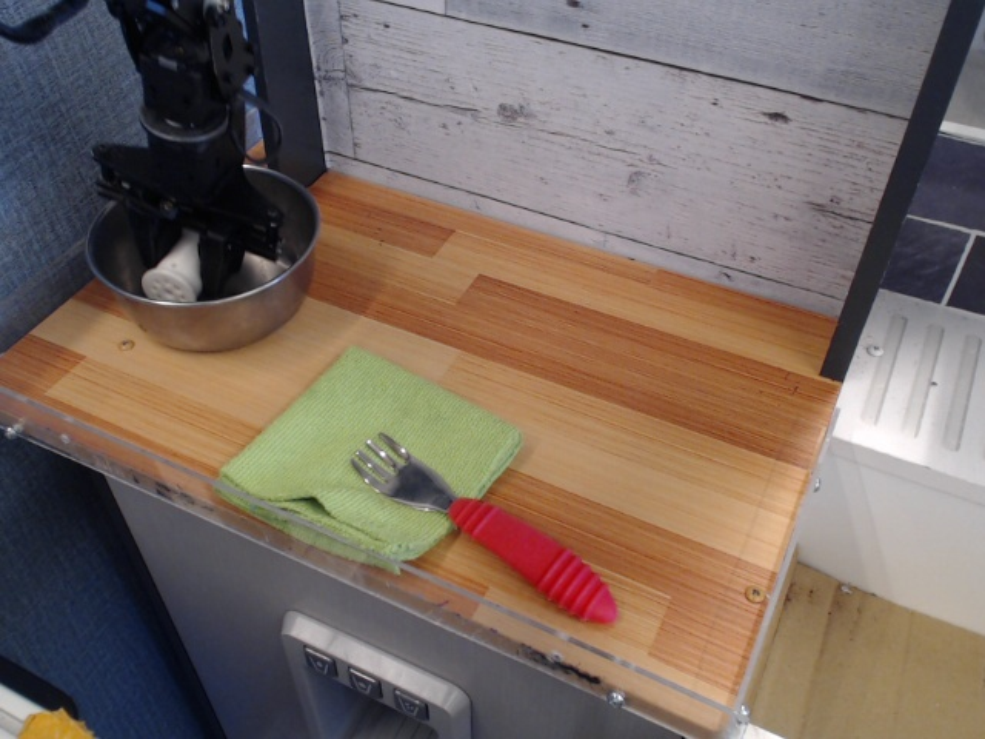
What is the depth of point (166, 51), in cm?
41.0
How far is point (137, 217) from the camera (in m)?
0.483
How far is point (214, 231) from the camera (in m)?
0.478
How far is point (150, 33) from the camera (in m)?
0.421
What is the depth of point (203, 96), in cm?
41.8
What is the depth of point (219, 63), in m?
0.402
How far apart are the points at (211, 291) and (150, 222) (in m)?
0.049
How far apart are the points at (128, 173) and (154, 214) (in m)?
0.025
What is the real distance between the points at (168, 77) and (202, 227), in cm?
9.4
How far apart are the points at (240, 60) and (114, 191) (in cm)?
11.4
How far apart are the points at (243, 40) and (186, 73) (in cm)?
3.2
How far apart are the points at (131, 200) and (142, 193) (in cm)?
0.7
